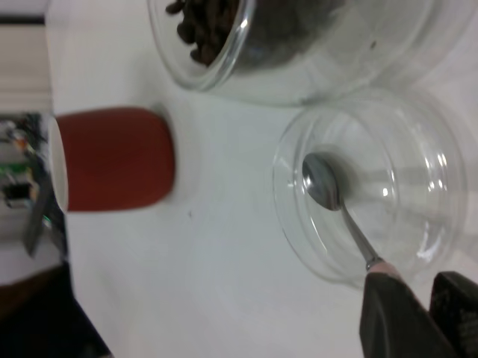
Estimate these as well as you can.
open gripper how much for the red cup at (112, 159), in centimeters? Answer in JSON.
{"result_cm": 11.1}
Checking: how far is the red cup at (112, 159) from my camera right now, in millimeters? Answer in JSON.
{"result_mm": 358}
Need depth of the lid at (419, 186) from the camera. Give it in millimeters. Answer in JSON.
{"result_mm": 167}
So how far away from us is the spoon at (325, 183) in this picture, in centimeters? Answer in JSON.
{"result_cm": 19.5}
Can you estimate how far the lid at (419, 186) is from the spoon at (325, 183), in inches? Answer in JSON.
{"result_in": 1.6}
